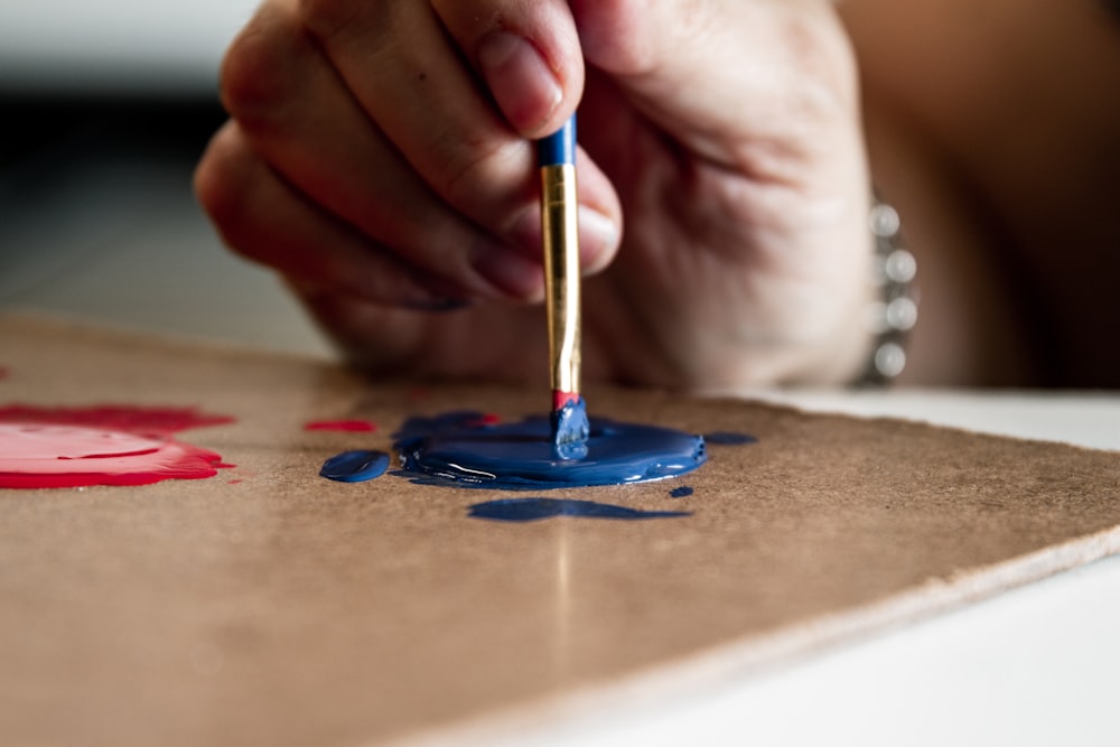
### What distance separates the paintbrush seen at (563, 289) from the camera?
Close to 0.277 meters.

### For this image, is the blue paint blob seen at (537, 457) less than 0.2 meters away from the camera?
No.

